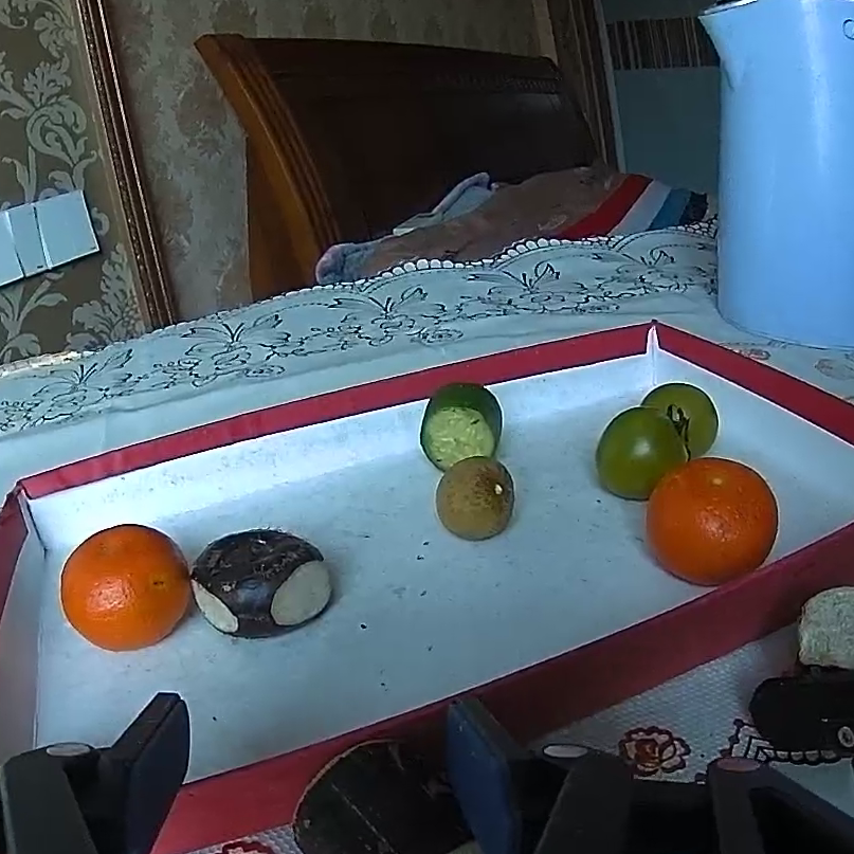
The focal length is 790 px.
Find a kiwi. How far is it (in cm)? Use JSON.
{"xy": [474, 493], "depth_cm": 26.6}
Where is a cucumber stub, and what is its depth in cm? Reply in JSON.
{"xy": [462, 417], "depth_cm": 31.0}
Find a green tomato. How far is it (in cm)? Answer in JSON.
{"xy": [639, 446], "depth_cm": 26.8}
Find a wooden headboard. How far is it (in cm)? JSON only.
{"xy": [363, 135], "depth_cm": 134.4}
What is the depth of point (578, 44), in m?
2.584
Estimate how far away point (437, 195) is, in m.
1.532
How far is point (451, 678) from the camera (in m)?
0.220
